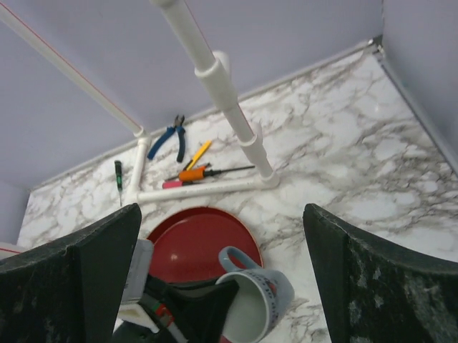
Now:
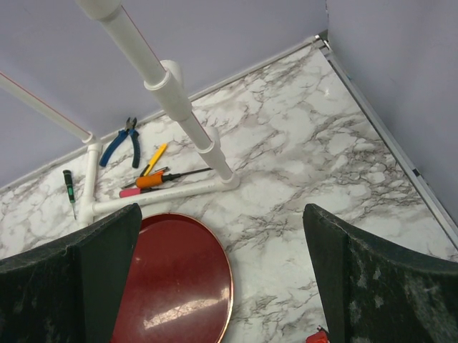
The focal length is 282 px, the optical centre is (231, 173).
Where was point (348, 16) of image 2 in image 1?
[406, 17]
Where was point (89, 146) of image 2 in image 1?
[140, 140]
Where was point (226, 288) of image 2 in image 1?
hidden
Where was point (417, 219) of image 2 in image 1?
out of view
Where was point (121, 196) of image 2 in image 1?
[163, 187]
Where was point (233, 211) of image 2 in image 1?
[270, 210]
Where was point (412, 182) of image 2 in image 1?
out of view
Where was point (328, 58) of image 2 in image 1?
[381, 64]
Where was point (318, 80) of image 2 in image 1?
[368, 84]
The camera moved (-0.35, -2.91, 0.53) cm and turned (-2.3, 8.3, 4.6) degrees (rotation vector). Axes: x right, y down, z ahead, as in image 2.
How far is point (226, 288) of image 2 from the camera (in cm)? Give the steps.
Same point in image 1: hidden, so can't triangulate
Depth by eye ~ 51.2 cm
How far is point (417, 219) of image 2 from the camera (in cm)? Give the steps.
Same point in image 1: out of view, so can't triangulate
Depth by eye ~ 46.7 cm
